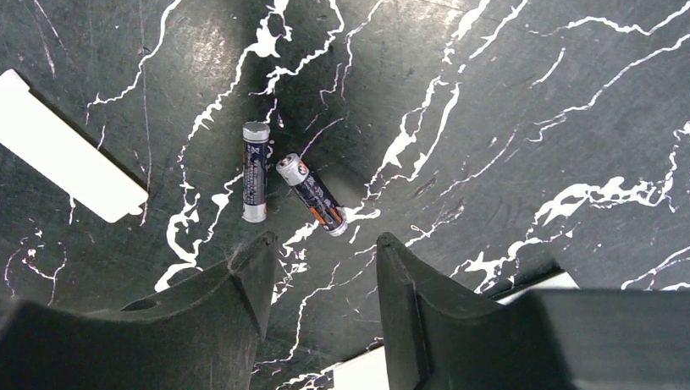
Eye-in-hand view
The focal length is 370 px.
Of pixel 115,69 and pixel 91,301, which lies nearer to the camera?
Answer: Pixel 115,69
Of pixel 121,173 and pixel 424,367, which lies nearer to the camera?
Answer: Pixel 424,367
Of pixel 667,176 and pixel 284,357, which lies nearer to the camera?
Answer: Pixel 667,176
